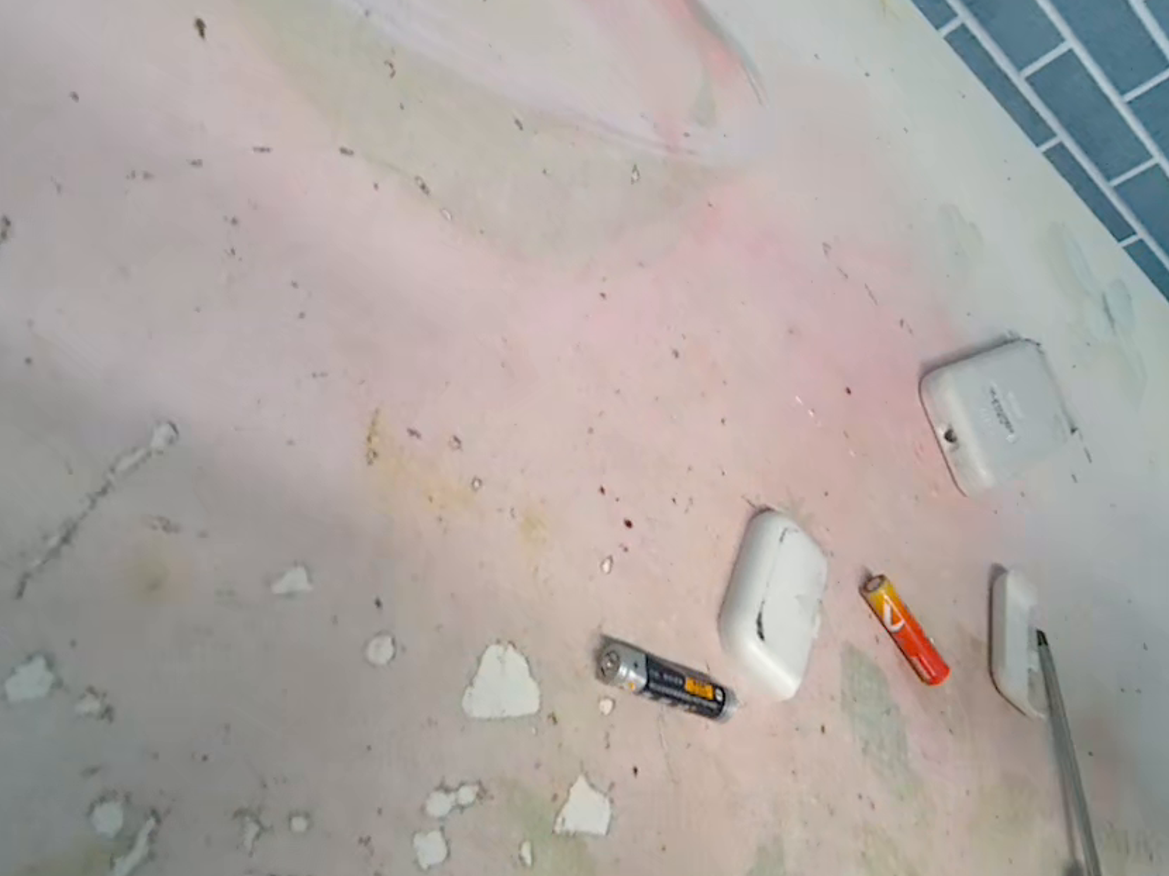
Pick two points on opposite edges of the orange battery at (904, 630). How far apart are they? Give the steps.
True size ≈ 4.6 cm
Opposite edges: (868, 578), (941, 683)
Size in pixels = √((941 - 868)² + (683 - 578)²) = 128 px
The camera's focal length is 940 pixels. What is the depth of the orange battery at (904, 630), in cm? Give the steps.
Depth = focal length · true size / size in pixels = 940 · 4.6 / 128 = 33.8 cm
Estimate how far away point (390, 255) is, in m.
0.245
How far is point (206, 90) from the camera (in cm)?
22.4
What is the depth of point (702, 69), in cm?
38.0
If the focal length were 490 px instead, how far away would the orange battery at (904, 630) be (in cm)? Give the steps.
Depth = focal length · true size / size in pixels = 490 · 4.6 / 128 = 17.6 cm
